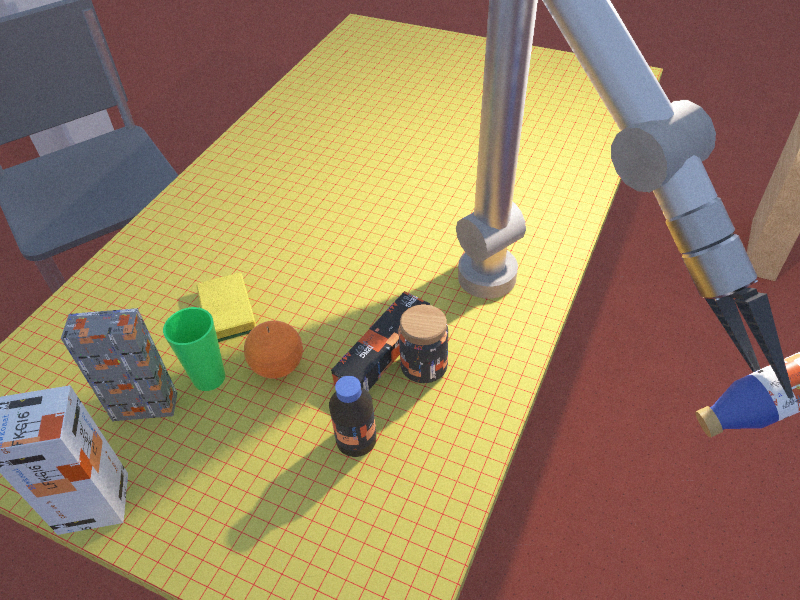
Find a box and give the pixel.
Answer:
(120,363)

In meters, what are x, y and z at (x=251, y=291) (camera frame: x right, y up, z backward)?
(-0.235, 0.013, -1.108)

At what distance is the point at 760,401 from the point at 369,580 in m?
0.46

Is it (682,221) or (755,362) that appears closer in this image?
(682,221)

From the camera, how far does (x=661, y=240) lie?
7.660 ft

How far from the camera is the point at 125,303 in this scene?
3.613 feet

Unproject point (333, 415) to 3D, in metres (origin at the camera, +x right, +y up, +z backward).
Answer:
(-0.081, -0.140, -0.847)

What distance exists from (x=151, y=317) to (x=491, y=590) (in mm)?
999

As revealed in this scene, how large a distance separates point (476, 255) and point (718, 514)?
109.6cm

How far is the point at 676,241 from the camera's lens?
2.376ft

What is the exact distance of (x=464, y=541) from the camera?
819mm

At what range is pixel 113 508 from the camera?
825mm

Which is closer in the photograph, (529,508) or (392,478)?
(392,478)

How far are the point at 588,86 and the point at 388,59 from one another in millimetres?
448

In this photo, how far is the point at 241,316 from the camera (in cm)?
103.9

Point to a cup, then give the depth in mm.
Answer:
(198, 352), 908 mm

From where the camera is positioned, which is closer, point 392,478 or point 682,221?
point 682,221

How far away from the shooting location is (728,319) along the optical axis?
0.76m

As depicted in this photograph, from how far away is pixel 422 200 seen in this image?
1.25 meters
